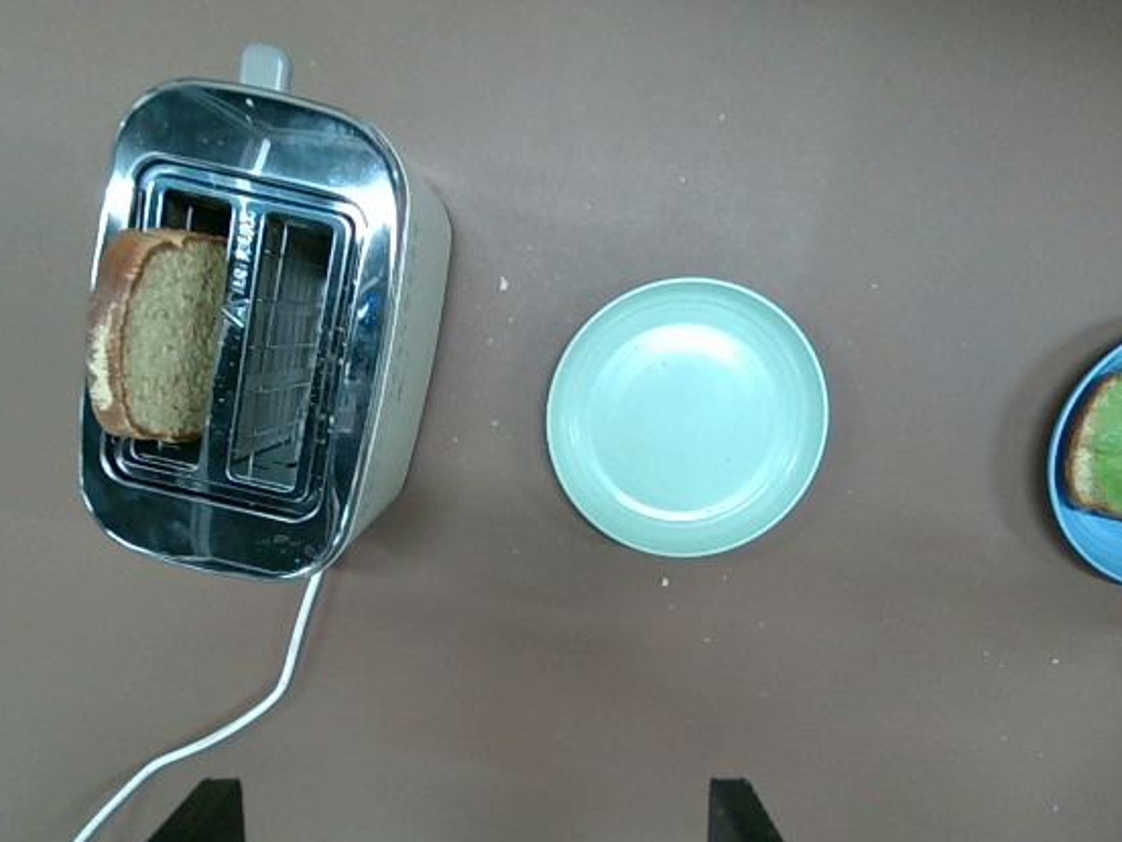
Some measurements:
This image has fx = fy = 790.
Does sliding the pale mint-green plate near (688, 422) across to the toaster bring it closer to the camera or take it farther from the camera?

closer

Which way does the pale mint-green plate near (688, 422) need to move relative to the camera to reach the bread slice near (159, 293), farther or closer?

closer

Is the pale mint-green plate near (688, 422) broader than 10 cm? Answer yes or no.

yes

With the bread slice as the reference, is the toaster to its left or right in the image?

right

